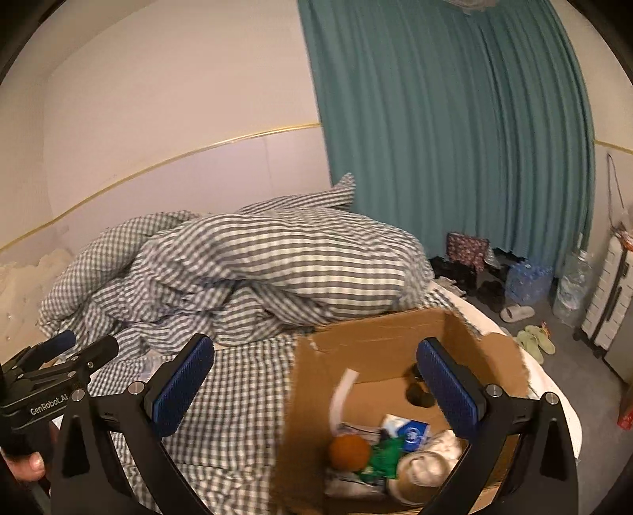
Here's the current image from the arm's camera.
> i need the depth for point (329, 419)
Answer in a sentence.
The range from the camera to point (329, 419) is 34.7 cm.
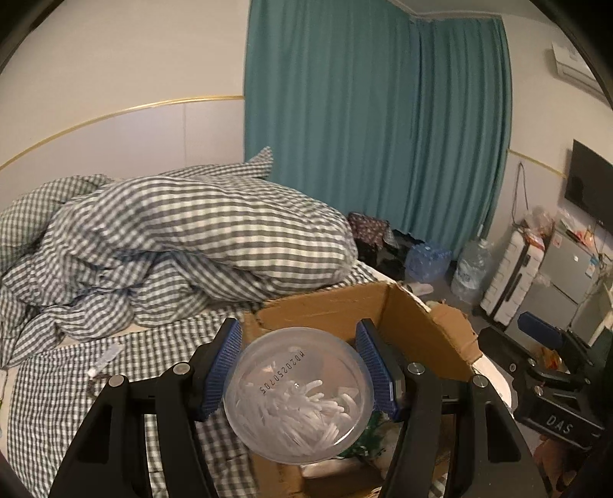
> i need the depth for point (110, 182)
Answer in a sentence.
The range from the camera to point (110, 182) is 48.5 cm.
